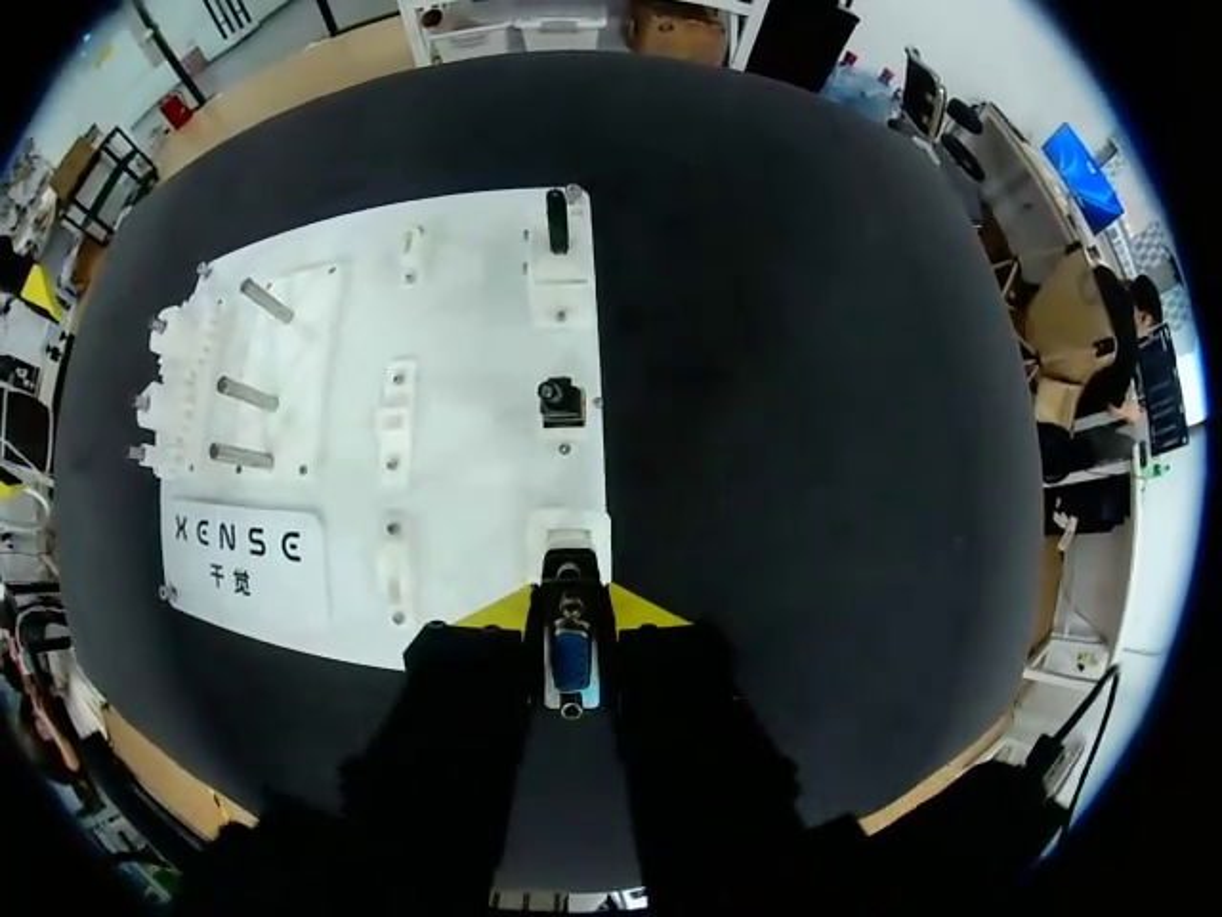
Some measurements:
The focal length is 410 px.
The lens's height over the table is 7.0 inches.
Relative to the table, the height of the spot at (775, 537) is 0.0 inches.
